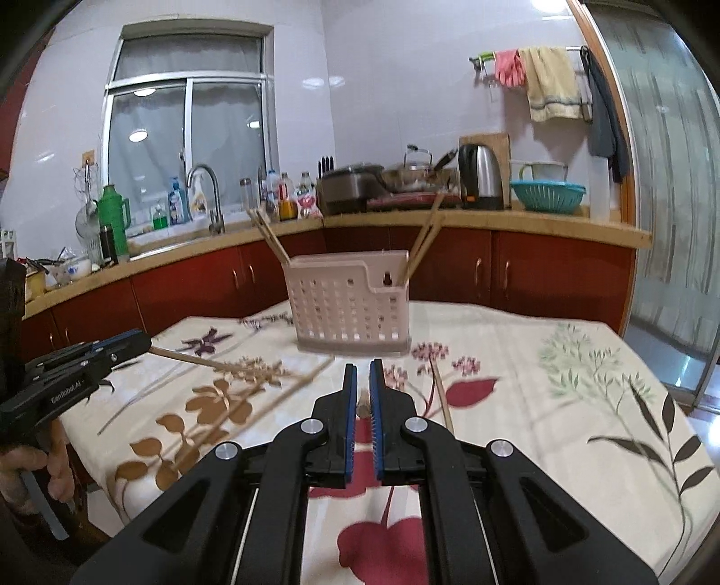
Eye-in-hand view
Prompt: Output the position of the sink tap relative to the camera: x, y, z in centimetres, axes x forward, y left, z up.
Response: (120.1, 72.9, 44.7)

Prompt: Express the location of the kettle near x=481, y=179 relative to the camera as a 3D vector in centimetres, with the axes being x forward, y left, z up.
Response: (74.3, -37.4, 38.6)

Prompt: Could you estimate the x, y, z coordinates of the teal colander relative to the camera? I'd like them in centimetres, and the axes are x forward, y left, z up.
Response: (72.6, -58.7, 35.6)

